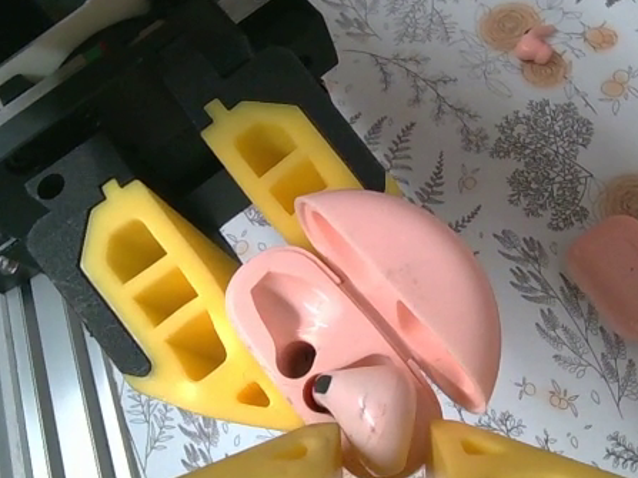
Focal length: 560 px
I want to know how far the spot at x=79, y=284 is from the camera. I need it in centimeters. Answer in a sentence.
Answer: The camera is separated from the spot at x=79, y=284 by 11.6 centimeters.
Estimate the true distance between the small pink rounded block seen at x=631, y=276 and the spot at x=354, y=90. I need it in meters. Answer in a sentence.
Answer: Taking depth into account, the small pink rounded block seen at x=631, y=276 and the spot at x=354, y=90 are 0.209 meters apart.
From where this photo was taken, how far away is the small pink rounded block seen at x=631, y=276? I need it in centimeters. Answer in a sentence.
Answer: From where the picture was taken, the small pink rounded block seen at x=631, y=276 is about 25.1 centimeters away.
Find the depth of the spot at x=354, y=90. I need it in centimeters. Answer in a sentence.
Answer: The range from the camera to the spot at x=354, y=90 is 37.1 centimeters.
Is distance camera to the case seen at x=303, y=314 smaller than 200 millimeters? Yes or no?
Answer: Yes
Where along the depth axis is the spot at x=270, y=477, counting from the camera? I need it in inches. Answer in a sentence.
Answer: The distance between the lens and the spot at x=270, y=477 is 2.9 inches.
